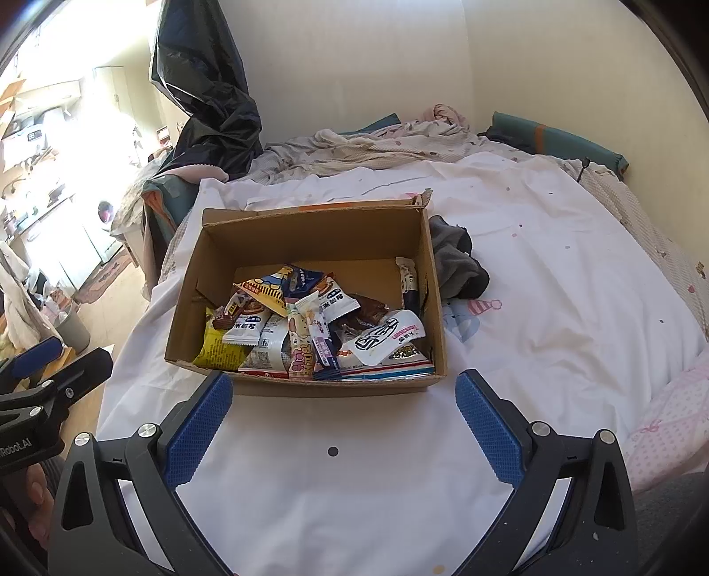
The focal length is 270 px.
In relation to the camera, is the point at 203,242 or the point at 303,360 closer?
the point at 303,360

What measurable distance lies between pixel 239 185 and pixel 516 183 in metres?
0.773

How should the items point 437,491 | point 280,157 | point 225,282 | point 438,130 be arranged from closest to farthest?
point 437,491 < point 225,282 < point 438,130 < point 280,157

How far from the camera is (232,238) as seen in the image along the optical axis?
0.343 metres

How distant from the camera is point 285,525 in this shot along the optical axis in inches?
7.11

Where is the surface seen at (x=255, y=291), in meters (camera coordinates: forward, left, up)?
(0.303, 0.100, 0.004)

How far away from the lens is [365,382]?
236 mm

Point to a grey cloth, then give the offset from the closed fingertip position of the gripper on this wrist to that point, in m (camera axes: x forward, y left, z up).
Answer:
[457,266], offset (0.226, -0.157, 0.076)

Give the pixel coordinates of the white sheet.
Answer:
[355,488]

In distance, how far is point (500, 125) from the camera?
111.2cm

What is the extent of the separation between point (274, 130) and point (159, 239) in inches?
50.45

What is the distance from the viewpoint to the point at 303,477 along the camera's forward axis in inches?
8.73

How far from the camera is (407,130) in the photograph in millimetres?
971

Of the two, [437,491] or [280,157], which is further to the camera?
[280,157]

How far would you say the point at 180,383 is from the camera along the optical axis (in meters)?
0.316

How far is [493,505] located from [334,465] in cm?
16.2

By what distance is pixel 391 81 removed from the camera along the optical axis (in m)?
1.324

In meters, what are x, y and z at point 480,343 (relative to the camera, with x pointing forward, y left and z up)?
(0.310, -0.172, -0.061)

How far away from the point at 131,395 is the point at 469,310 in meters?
0.512
